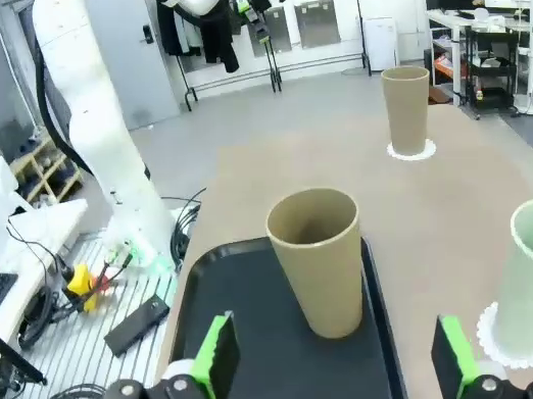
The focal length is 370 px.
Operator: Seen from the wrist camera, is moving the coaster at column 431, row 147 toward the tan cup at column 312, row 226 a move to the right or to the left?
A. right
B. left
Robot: B
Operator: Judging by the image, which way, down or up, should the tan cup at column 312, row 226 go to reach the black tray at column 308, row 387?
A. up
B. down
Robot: B
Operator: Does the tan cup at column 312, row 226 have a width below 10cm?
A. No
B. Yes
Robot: B
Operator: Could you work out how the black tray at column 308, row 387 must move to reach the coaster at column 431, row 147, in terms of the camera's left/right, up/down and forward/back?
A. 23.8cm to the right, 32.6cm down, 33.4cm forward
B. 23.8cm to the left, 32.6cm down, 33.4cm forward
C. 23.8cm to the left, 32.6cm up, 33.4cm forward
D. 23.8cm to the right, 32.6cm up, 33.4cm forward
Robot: D
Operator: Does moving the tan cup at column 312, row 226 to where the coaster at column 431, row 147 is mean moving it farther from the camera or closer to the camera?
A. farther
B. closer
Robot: A
